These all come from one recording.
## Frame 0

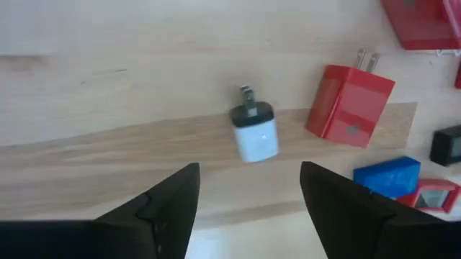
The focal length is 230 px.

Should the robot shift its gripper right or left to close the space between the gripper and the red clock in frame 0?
right
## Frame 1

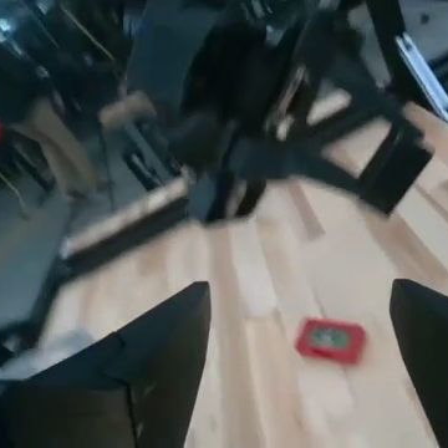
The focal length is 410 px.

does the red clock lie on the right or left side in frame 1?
right
